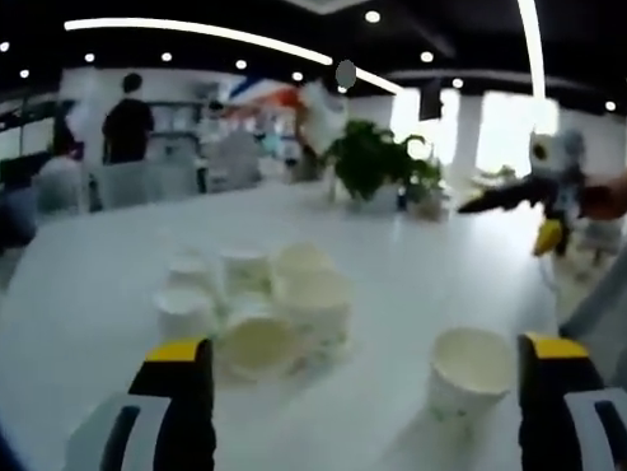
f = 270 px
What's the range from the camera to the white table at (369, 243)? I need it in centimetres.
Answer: 62
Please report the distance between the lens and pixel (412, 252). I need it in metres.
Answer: 0.57
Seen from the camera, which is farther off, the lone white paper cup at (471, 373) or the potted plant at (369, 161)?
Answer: potted plant
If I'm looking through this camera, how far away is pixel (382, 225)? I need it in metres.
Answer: 0.76
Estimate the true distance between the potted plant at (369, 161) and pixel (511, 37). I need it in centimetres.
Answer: 374
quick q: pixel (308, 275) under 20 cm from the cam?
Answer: no
